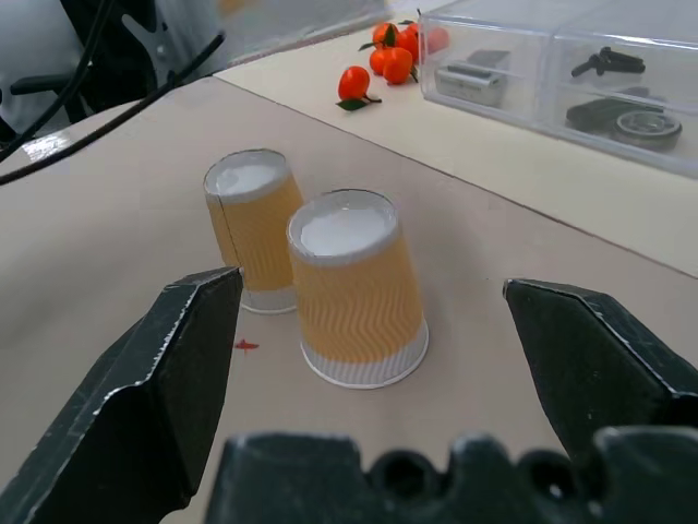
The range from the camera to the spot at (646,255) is 0.27 m.
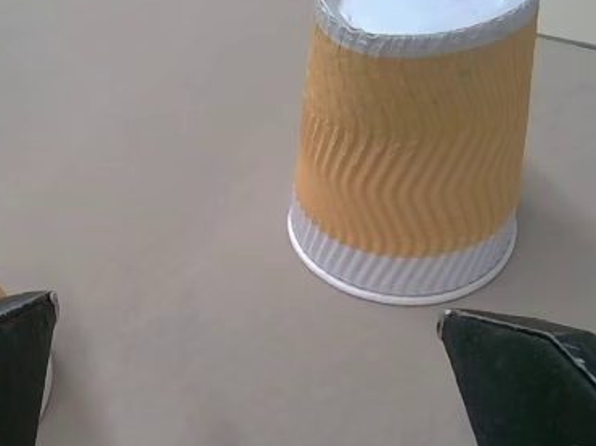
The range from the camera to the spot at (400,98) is 0.17 m.
